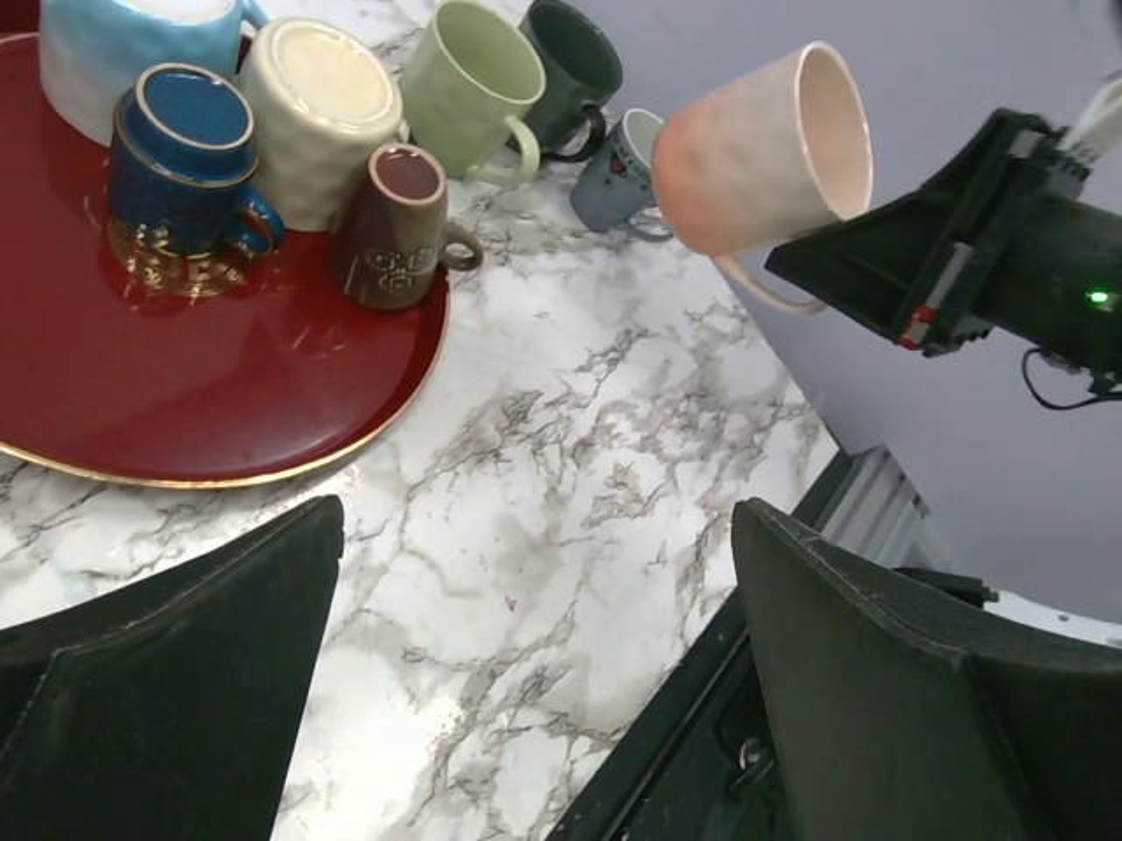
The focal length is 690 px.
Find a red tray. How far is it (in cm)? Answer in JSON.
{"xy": [134, 384], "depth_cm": 33.5}
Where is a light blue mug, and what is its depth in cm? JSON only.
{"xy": [99, 44], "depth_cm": 31.9}
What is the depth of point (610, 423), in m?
0.521
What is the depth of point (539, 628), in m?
0.417
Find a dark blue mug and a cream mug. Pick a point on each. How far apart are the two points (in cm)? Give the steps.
Dark blue mug: at (181, 149), depth ≈ 31.2 cm
Cream mug: at (765, 162), depth ≈ 32.3 cm
Gap in the image plane ≈ 27.1 cm
Depth gap = 32.3 - 31.2 = 1.1 cm
Total distance = sqrt(gap in the image plane^2 + depth gap^2) = sqrt(27.1^2 + 1.1^2) = 27.1 cm
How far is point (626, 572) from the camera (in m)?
0.473
